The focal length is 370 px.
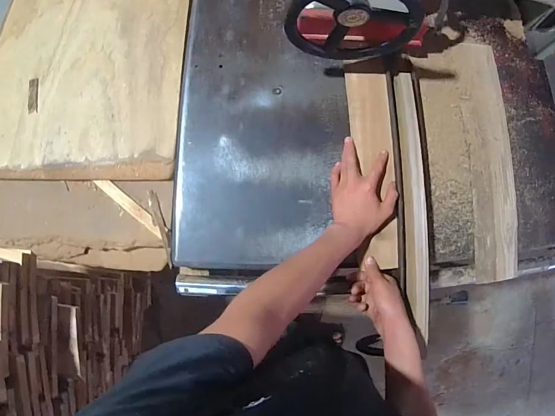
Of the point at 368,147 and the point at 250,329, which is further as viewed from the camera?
the point at 368,147

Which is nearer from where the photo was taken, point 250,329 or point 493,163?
point 250,329

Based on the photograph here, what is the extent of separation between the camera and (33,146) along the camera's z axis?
663mm

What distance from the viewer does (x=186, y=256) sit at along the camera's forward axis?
2.186 feet

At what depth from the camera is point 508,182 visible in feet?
2.201

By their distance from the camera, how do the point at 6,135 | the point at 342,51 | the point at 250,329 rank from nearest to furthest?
the point at 250,329 < the point at 342,51 < the point at 6,135

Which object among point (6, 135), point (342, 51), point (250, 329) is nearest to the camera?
point (250, 329)

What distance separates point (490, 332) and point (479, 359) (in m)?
0.136

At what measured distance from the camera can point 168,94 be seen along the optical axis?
2.297ft

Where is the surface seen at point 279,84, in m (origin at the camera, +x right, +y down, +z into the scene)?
(0.005, -0.241, 0.696)

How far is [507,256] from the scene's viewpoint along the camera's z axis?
654 mm

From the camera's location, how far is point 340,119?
0.681 meters

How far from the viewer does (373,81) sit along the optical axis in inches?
26.70

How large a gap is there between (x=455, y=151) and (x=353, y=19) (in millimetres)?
354

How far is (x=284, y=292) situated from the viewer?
43.2cm

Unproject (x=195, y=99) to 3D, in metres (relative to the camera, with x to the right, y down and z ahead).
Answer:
(-0.162, -0.210, 0.691)

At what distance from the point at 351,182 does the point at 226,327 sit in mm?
368

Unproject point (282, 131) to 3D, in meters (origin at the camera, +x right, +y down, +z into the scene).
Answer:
(0.009, -0.144, 0.687)

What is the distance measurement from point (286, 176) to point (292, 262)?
23.8cm

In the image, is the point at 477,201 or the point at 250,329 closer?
the point at 250,329

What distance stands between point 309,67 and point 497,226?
1.659 feet

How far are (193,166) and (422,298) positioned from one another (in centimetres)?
47.5

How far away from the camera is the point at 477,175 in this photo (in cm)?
68.3
